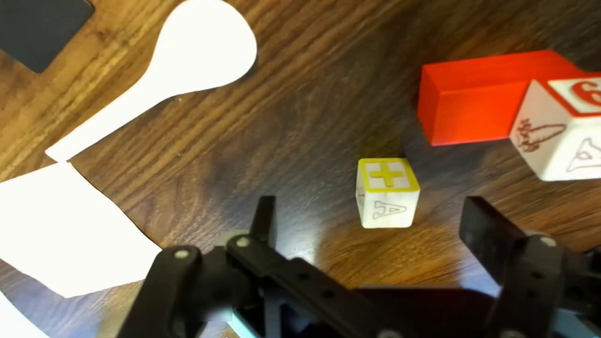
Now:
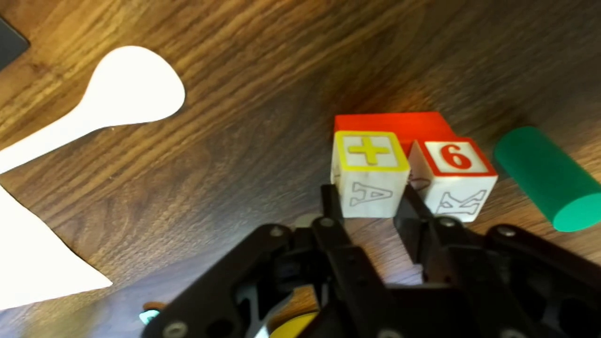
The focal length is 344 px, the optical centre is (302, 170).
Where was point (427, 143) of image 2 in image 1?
[551, 82]
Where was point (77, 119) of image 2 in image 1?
[145, 89]
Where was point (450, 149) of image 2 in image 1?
[585, 86]
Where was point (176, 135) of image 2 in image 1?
[245, 102]
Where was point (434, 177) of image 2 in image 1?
[571, 119]
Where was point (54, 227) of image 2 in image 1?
[127, 210]
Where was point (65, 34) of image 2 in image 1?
out of view
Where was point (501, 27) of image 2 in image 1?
out of view
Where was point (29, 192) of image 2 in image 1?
[101, 174]
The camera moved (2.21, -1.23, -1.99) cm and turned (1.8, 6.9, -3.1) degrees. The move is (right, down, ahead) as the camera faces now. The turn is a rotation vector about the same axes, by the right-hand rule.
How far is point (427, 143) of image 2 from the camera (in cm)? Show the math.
In image 1: (551, 82)
Lens distortion: small
Without the rotation = (551, 82) rotated by (-1.8, -6.9, 3.1) degrees = (495, 111)
Disparity in x = 495 - 427 = 68 px
Pixels from centre = 495 - 302 = 193 px
Depth = (focal length * move right - pixels from centre * move ahead) / disparity = (344 * 2.21 - 193 * (-1.99)) / 68 = (760.24 - (-384.07)) / 68 = 1144.31 / 68 = 16.8 cm
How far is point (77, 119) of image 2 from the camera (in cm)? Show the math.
In image 1: (145, 89)
Lens distortion: small
Without the rotation = (145, 89) rotated by (-1.8, -6.9, 3.1) degrees = (98, 85)
Disparity in y = 85 - 119 = -34 px
Pixels from centre = 85 - 170 = -85 px
Depth = (focal length * move down - pixels from centre * move ahead) / disparity = (344 * (-1.23) - (-85) * (-1.99)) / (-34) = (-423.12 - 169.15) / (-34) = -592.27 / (-34) = 17.4 cm
